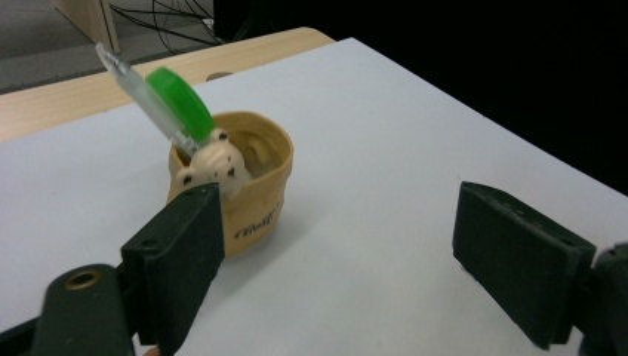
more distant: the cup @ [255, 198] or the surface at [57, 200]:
surface at [57, 200]
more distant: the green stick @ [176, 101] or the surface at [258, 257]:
surface at [258, 257]
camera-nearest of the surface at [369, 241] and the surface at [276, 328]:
surface at [276, 328]
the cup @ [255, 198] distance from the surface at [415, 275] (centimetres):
14.9
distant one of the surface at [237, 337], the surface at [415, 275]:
surface at [415, 275]
